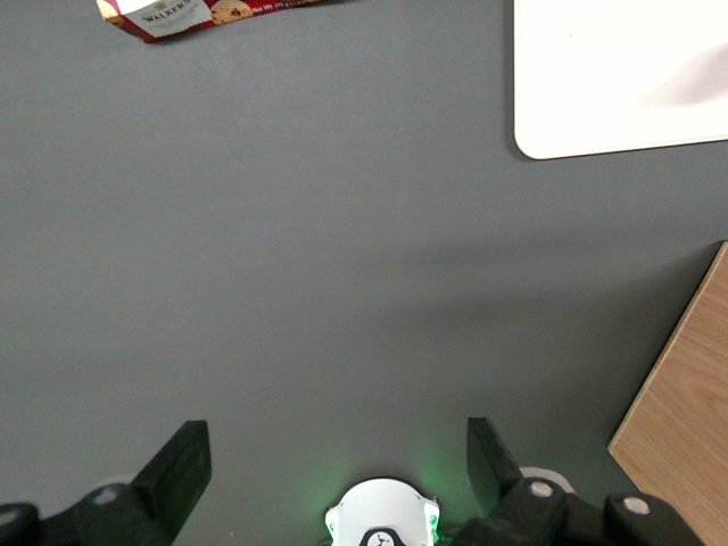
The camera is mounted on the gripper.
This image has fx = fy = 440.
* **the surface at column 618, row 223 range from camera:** 0.578 meters
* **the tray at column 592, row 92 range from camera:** 0.526 meters
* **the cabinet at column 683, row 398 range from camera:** 0.566 meters
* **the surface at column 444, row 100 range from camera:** 0.529 meters
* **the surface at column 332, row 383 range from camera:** 0.649 meters
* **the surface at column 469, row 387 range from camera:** 0.653 meters
